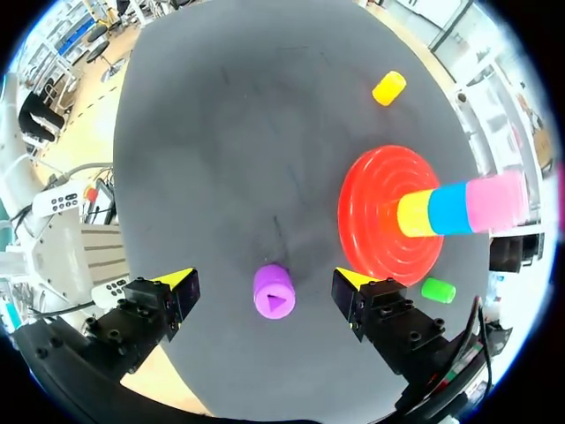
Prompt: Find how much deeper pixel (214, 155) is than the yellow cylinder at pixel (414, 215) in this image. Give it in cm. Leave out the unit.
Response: 4.8

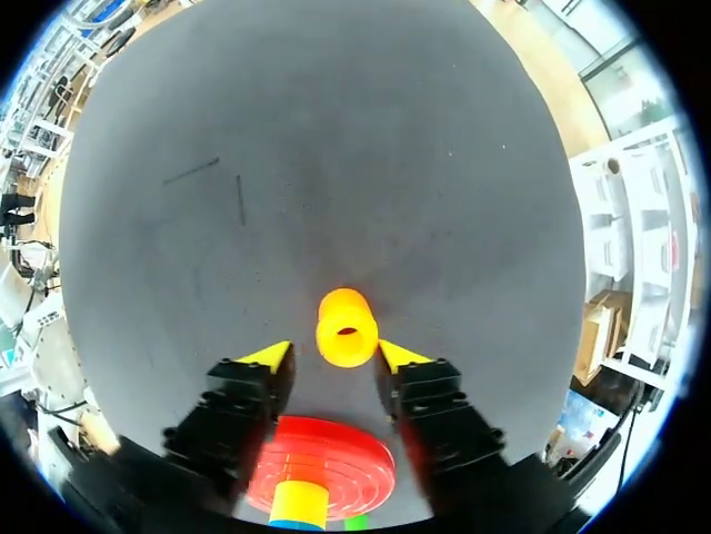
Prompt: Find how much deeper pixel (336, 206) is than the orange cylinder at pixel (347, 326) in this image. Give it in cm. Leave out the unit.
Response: 4.7

